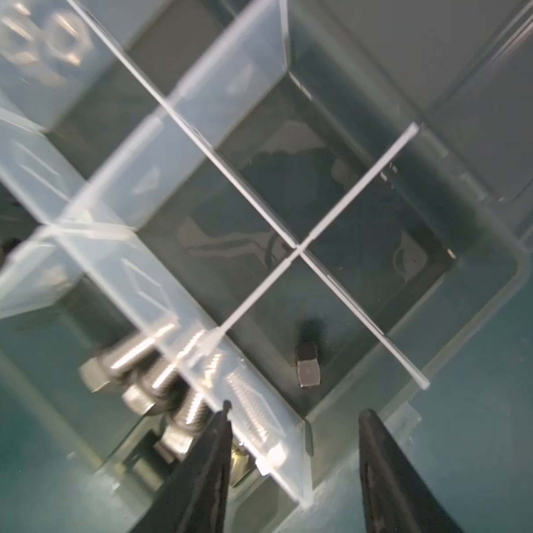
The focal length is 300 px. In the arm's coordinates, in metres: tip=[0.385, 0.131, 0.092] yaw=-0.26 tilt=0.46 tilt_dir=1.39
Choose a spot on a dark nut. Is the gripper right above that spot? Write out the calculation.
Dark nut: pixel (307, 367)
Going straight down, the gripper lands at: (291, 352)
Gap right in the picture ≈ 0.009 m
Gap up in the picture ≈ -0.005 m
Picture right, in the arm's axes = (cos(yaw), sin(yaw)) = (cos(-0.26), sin(-0.26)) = (0.966, -0.257)
Picture up, in the arm's axes = (-sin(yaw), cos(yaw)) = (0.257, 0.966)
Move = gap right × picture right + gap up × picture up = 0.009 × (0.966, -0.257) + (-0.005) × (0.257, 0.966) = (0.007, -0.007) m
Target = tip + move = (0.385, 0.131) + (0.007, -0.007) = (0.392, 0.124) m
Distance to move = √(0.007² + (-0.007)²) = 0.010 m
Lined up (within 0.02 m)? 0.010 < 0.02, so yes
